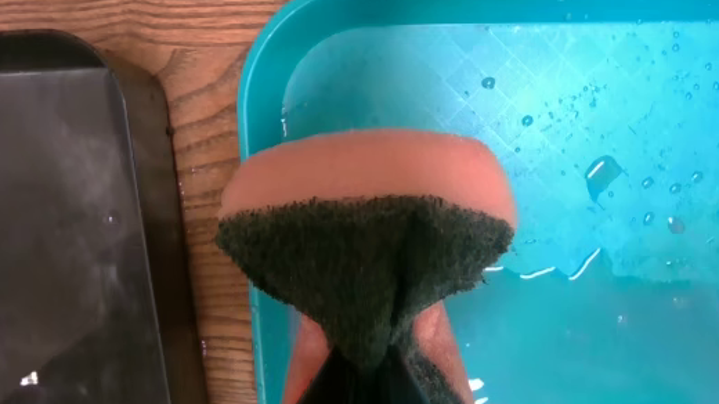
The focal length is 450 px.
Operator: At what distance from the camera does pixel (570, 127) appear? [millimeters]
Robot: Maybe 179mm.
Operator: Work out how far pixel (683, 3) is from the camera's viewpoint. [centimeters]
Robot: I'd say 16cm.
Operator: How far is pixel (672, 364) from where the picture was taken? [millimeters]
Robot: About 195mm from the camera.
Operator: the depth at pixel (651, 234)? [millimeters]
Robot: I'd estimate 184mm.
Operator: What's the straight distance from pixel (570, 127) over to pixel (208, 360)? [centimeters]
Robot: Roughly 20cm in a straight line.
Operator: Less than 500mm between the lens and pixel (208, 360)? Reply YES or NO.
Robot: YES.
